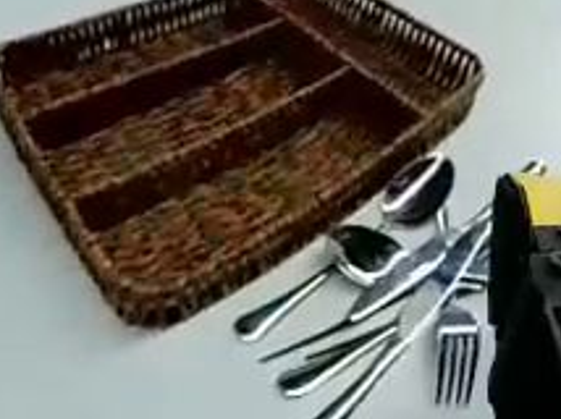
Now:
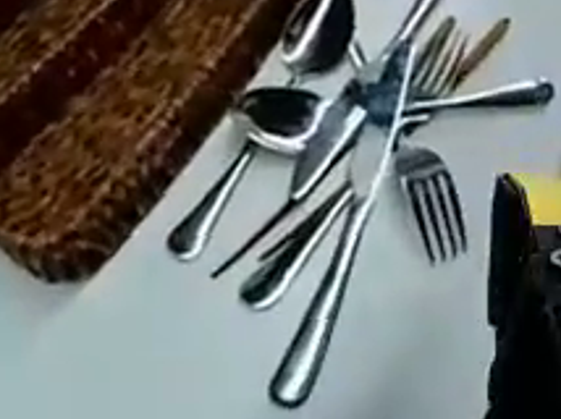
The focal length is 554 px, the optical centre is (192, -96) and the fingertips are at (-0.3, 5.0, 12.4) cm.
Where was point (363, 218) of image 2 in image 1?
[397, 352]
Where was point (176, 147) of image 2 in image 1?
[274, 252]
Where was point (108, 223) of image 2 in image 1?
[198, 293]
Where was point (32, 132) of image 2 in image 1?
[156, 200]
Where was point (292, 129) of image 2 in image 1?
[368, 265]
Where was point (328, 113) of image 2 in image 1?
[402, 262]
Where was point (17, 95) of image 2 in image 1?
[158, 169]
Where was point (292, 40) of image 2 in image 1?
[394, 192]
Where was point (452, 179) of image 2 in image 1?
[479, 343]
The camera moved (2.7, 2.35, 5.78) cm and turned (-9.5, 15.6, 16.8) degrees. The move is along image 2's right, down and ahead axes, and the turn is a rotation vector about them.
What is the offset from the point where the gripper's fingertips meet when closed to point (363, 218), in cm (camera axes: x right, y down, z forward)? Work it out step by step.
In image 1: (397, 352)
Lens distortion: too large to triangulate
Estimated depth ≈ 24.1 cm
Right of the camera ≈ 8.8 cm
Down from the camera ≈ 16.1 cm
Offset = (right, down, depth) - fingertips = (8.8, 16.1, 24.1) - (-0.3, 5.0, 12.4) = (9.1, 11.1, 11.7) cm
Between the fingers? no
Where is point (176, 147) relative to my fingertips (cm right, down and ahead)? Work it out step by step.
In image 1: (274, 252)
Lens distortion: too large to triangulate
Estimated depth ≈ 26.9 cm
Right of the camera ≈ -0.8 cm
Down from the camera ≈ 12.7 cm
Offset = (right, down, depth) - fingertips = (-0.8, 12.7, 26.9) - (-0.3, 5.0, 12.4) = (-0.5, 7.7, 14.5) cm
Between the fingers? no
